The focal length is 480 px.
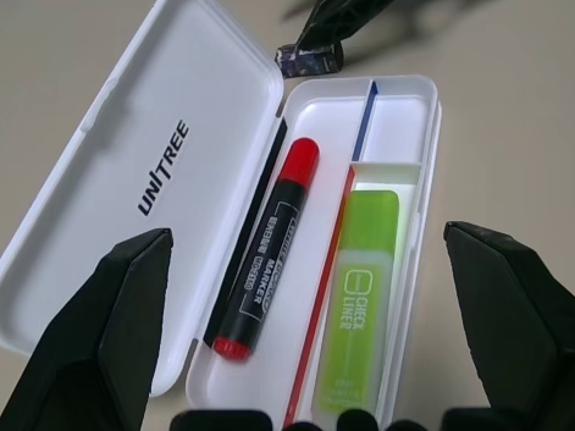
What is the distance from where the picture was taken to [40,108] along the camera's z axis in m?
0.380

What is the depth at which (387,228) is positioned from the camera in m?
0.227

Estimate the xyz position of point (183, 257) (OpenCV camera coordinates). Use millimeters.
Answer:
(-49, 20, 226)

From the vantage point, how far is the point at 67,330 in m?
0.081

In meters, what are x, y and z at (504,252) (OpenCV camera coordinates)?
(0.044, 0.007, 0.099)

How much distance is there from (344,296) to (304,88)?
14.1 centimetres

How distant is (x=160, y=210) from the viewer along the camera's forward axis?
22.2 cm

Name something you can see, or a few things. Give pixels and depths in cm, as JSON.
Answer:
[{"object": "red cap", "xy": [299, 161], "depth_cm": 25.9}, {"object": "lime-green highlighter", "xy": [359, 297], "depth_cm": 20.8}]

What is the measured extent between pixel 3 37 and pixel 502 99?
0.467 m

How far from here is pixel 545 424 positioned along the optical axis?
82 millimetres

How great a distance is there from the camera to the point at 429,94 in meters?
0.272

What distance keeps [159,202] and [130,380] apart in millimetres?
141

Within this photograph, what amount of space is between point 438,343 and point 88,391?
0.157 metres

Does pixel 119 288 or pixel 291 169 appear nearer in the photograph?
pixel 119 288

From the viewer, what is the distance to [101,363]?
0.077 m

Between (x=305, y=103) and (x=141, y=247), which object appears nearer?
(x=141, y=247)

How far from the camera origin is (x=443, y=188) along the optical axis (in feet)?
0.795

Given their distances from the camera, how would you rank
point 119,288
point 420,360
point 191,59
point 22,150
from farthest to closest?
point 22,150 → point 191,59 → point 420,360 → point 119,288
